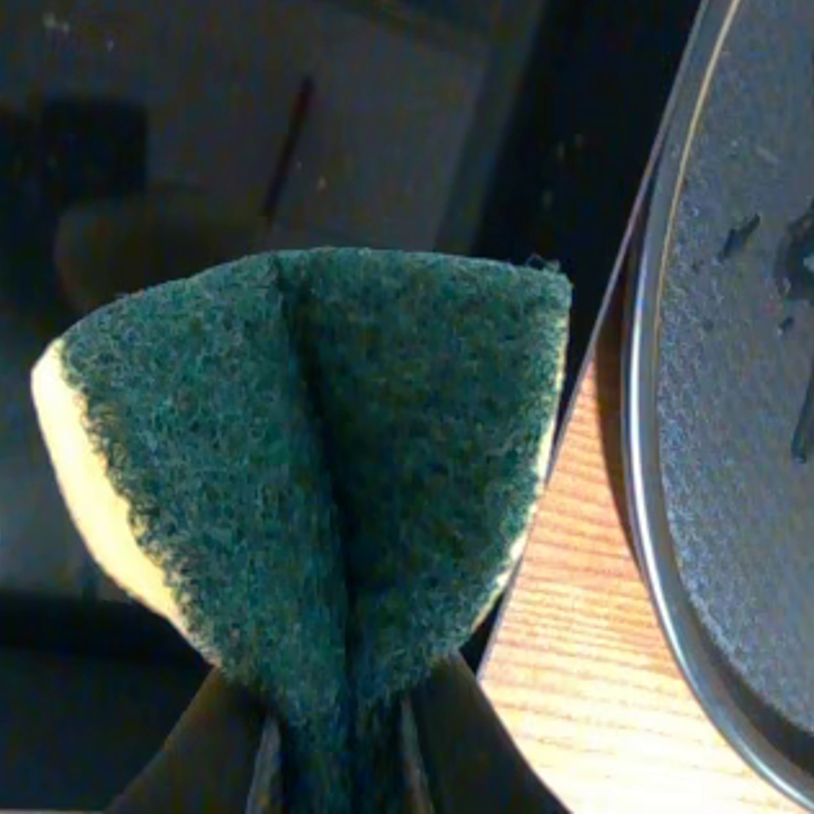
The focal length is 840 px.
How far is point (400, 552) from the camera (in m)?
0.08
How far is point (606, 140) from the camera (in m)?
0.16
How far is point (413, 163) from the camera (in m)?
0.18
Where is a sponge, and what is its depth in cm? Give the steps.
Pixel: (297, 403)
Opposite edges: (63, 496), (516, 550)
Apparent size = √((516 − 63)² + (550 − 496)²) = 456 px
Real size ≈ 4.5 cm
Distance from the camera = focal length × real size ÷ apparent size = 840 × 4.5 ÷ 456 = 8.3 cm
